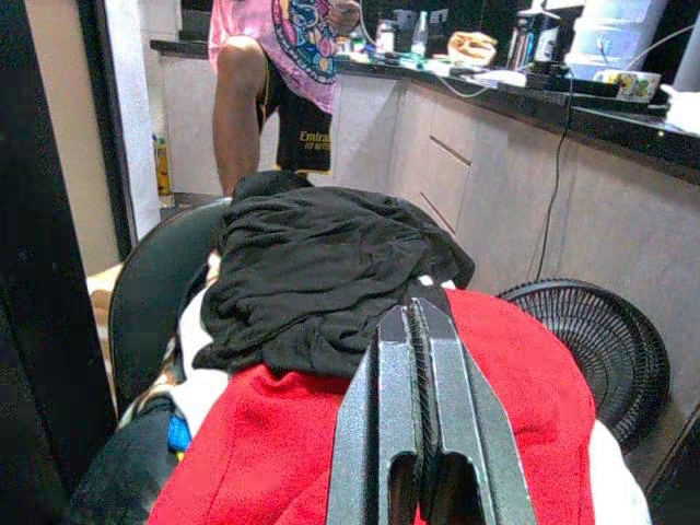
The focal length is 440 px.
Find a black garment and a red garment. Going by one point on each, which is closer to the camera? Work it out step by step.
Black garment: at (319, 261), depth ≈ 38.0 cm
Red garment: at (256, 464), depth ≈ 21.6 cm
Compare the depths: 21.6 < 38.0
Answer: red garment
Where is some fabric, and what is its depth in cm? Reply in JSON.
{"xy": [290, 30], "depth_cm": 107.4}
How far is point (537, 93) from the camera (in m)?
0.918
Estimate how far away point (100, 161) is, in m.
0.902
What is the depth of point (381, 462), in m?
0.066
